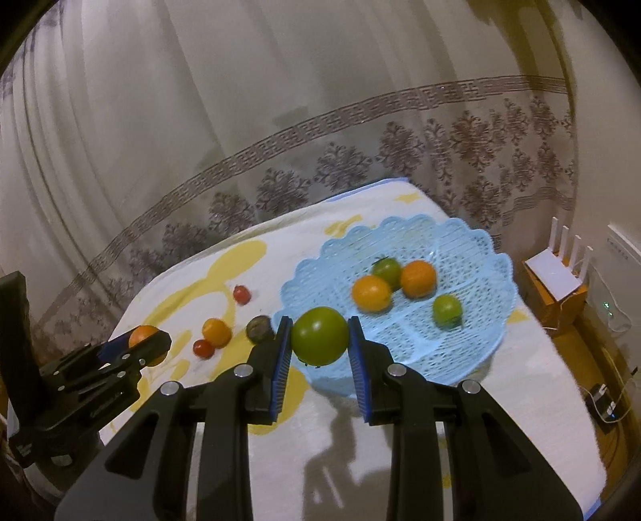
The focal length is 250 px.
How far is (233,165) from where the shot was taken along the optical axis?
53.3 cm

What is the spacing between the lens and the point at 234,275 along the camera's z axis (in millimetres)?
447

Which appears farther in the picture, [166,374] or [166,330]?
[166,330]

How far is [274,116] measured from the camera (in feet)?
1.559

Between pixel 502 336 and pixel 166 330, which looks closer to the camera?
pixel 502 336

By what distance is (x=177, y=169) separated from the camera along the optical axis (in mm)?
514

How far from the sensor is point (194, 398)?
0.214 feet

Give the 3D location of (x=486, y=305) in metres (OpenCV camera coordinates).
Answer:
(0.142, 0.036, 0.171)

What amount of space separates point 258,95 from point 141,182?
1.271ft

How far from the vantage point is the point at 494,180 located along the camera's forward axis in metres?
0.453

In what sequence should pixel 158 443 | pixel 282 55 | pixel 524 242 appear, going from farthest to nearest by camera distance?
pixel 524 242
pixel 282 55
pixel 158 443

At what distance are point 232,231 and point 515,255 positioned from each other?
3.106 ft

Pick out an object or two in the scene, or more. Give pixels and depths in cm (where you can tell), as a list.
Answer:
- red cherry tomato (242, 295): 36.2 cm
- floor (573, 352)
- green tomato (319, 336): 10.9 cm
- orange tomato (216, 332): 29.9 cm
- light blue lattice basket (472, 352): 14.1 cm
- dark brownish fruit (259, 329): 28.2 cm

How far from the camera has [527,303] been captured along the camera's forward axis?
0.673m

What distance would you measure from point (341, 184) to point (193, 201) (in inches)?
15.07

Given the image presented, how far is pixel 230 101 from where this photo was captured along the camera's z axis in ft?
1.452

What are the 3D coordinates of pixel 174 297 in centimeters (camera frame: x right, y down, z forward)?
(-30.9, 7.6, 46.2)

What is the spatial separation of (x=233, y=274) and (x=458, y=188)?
1.720 feet
